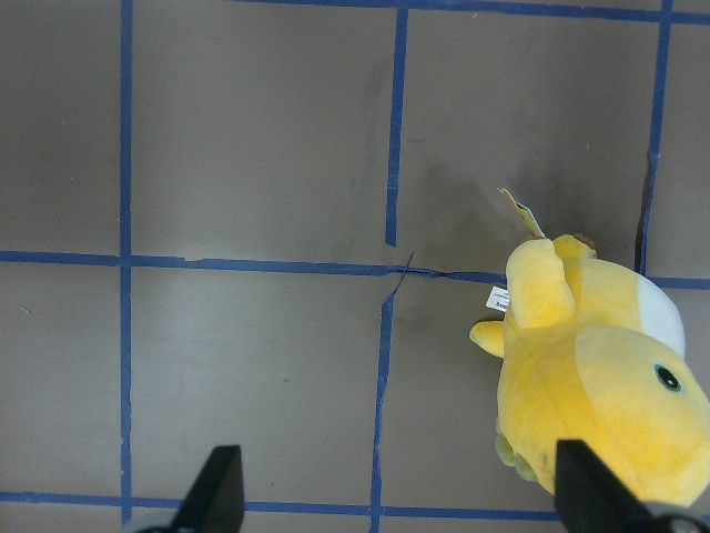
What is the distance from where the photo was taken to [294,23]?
0.45 m

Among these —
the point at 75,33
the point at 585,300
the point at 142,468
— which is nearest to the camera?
the point at 585,300

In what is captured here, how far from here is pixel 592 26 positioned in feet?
1.48

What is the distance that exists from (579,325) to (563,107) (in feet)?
0.75

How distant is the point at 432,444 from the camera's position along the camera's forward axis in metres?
0.49

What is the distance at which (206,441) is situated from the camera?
48.9 cm

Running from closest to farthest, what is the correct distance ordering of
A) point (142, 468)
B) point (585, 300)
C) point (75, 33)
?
point (585, 300)
point (75, 33)
point (142, 468)

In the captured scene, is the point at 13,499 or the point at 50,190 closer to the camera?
the point at 50,190

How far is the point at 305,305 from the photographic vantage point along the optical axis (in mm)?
476

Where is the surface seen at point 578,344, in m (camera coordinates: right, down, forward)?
(0.130, 0.045, 0.302)

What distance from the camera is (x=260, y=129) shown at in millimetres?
459

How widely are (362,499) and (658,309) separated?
315 millimetres

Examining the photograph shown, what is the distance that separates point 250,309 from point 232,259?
4.9 cm

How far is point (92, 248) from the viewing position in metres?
0.47

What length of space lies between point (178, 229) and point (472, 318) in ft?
0.92

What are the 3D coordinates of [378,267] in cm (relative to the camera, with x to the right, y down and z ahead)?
(2.1, -0.1, 47.3)

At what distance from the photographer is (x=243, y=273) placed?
1.551 feet

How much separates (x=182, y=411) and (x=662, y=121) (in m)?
0.52

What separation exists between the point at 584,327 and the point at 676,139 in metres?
0.25

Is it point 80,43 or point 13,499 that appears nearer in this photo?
point 80,43

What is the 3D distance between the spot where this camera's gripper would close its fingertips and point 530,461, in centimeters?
17.6

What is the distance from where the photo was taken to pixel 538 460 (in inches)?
11.53

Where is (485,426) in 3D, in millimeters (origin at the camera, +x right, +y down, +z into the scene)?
(122, 151, 489)

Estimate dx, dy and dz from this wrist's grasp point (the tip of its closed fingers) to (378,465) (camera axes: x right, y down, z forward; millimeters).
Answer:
(9, 131, 332)

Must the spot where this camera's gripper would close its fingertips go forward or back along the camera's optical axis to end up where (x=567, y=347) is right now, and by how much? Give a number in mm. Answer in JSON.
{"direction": "forward", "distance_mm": 145}

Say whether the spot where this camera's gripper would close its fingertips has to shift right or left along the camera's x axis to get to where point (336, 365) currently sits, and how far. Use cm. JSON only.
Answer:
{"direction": "left", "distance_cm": 3.1}
